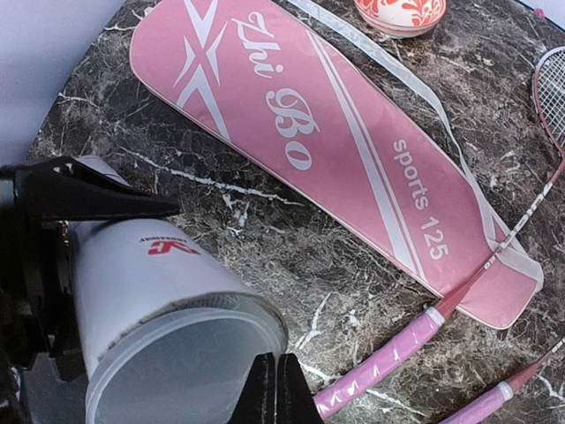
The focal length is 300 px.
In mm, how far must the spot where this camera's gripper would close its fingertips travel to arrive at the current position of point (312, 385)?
243

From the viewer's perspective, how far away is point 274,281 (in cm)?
31.8

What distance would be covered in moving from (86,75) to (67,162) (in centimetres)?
46.3

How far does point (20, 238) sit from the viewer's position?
0.095 m

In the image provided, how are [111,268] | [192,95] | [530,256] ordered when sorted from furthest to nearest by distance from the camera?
1. [192,95]
2. [530,256]
3. [111,268]

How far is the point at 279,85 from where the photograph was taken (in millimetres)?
341

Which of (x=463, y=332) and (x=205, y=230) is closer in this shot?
(x=463, y=332)

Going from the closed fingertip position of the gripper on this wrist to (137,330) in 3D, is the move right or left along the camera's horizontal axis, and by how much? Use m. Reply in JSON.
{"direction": "left", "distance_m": 0.036}

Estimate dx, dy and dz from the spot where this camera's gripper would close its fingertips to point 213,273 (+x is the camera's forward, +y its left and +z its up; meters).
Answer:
(0.001, 0.020, 0.033)

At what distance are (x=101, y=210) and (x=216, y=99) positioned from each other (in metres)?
0.278

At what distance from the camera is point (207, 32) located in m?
0.384

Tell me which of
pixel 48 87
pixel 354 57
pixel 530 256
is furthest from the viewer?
pixel 48 87

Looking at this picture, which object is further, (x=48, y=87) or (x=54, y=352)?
(x=48, y=87)

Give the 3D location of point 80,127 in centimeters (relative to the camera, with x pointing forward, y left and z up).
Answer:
(43.1, 33.0, 14.5)

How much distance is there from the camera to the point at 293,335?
1.000ft

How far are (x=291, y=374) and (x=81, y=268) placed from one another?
0.092 metres

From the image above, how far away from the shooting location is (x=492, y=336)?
0.251 meters

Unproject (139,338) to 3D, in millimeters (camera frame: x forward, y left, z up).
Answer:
(70, 35, -33)

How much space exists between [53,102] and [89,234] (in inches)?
21.86

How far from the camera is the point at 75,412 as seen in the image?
357 mm

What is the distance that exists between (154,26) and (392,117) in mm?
393

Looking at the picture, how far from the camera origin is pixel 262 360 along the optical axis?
8.5cm

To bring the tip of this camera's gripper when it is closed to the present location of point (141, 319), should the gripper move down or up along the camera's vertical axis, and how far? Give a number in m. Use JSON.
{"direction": "up", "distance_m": 0.024}

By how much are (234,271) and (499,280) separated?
0.288m

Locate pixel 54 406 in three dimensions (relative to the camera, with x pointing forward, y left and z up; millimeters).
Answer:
(372, 403, -354)

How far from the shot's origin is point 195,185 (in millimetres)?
357

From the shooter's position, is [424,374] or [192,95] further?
[192,95]
